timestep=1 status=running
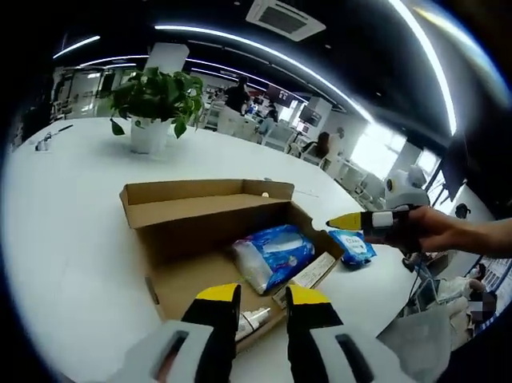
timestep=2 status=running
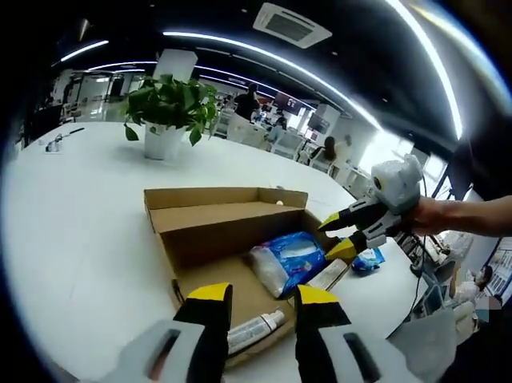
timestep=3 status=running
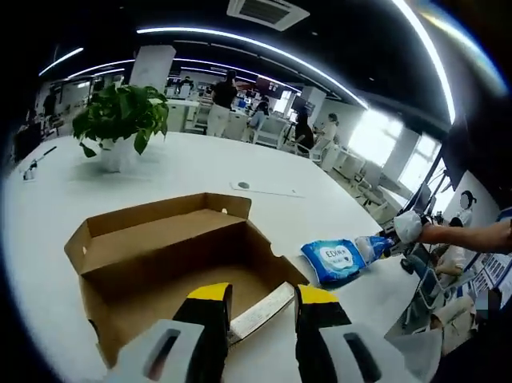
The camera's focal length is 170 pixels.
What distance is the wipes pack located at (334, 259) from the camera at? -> The wipes pack located at (334, 259) has a depth from the camera of 36.2 centimeters.
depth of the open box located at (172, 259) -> The distance between the lens and the open box located at (172, 259) is 21.6 centimeters.
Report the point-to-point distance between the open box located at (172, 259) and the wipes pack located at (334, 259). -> The open box located at (172, 259) and the wipes pack located at (334, 259) are 34.1 centimeters apart.
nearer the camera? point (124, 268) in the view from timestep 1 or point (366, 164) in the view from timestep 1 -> Looking at point (124, 268) in the view from timestep 1 and point (366, 164) in the view from timestep 1, the camera sits closer to point (124, 268) in the view from timestep 1.
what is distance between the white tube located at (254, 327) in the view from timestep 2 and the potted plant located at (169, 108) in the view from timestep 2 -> As the crow flies, the white tube located at (254, 327) in the view from timestep 2 to the potted plant located at (169, 108) in the view from timestep 2 is 51.7 centimeters.
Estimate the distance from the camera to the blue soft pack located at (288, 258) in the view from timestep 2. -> The z-distance from the camera to the blue soft pack located at (288, 258) in the view from timestep 2 is 26.3 centimeters.
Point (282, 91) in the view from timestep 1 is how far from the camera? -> The camera sees point (282, 91) in the view from timestep 1 at a depth of 265.5 centimeters.
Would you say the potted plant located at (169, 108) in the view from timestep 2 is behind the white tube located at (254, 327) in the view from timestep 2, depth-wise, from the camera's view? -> Yes
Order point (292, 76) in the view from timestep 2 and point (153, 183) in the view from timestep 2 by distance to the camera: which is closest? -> Of point (292, 76) in the view from timestep 2 and point (153, 183) in the view from timestep 2, the camera is closer to point (153, 183) in the view from timestep 2.
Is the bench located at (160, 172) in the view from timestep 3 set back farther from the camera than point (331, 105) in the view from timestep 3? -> No
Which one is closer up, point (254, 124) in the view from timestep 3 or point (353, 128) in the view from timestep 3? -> Of point (353, 128) in the view from timestep 3 and point (254, 124) in the view from timestep 3, the one nearer the lens is point (254, 124) in the view from timestep 3.
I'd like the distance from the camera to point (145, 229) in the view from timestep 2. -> The estimated depth of point (145, 229) in the view from timestep 2 from the camera is 25.2 centimeters.
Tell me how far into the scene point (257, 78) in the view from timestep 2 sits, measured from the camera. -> Seen from the camera, point (257, 78) in the view from timestep 2 lies at a depth of 454.5 centimeters.
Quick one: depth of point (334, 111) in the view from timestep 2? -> Seen from the camera, point (334, 111) in the view from timestep 2 lies at a depth of 483.0 centimeters.
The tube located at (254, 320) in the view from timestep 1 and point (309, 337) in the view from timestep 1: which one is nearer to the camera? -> Looking at the tube located at (254, 320) in the view from timestep 1 and point (309, 337) in the view from timestep 1, the camera sits closer to point (309, 337) in the view from timestep 1.
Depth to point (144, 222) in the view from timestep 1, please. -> In camera coordinates, point (144, 222) in the view from timestep 1 has a depth of 16.0 centimeters.
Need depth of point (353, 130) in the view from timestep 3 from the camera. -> The depth of point (353, 130) in the view from timestep 3 is 424.9 centimeters.
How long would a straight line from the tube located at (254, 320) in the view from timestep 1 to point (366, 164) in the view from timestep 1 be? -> The real-world distance between the tube located at (254, 320) in the view from timestep 1 and point (366, 164) in the view from timestep 1 is approximately 525.2 centimeters.
